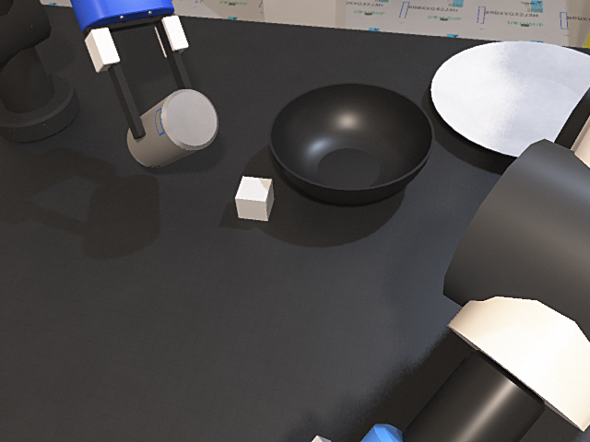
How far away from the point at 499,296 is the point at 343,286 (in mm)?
316

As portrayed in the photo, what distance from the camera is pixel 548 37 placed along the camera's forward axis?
2.44 metres

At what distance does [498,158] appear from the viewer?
716mm

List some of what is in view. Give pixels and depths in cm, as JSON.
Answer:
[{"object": "plate", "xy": [513, 92], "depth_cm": 79.5}, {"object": "cube", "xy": [254, 198], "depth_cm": 63.9}, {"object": "can", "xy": [174, 129], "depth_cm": 56.3}]

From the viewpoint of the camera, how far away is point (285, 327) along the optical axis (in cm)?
56.8

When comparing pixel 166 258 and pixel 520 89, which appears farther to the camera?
pixel 520 89

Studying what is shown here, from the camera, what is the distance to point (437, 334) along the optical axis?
55.7 cm

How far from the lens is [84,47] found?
94.5cm

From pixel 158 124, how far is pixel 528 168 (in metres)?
0.39

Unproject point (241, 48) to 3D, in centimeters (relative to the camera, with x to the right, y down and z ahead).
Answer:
(-9.0, -28.9, 91.5)

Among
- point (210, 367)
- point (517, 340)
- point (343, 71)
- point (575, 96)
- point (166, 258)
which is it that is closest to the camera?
point (517, 340)

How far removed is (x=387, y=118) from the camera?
0.73m

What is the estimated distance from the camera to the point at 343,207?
0.67 metres

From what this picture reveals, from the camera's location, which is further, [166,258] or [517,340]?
[166,258]

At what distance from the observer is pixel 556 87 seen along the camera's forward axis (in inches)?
31.39

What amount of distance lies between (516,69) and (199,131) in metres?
0.51

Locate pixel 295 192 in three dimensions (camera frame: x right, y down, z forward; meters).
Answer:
(0.000, -0.035, 0.692)

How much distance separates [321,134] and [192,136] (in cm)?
22.1
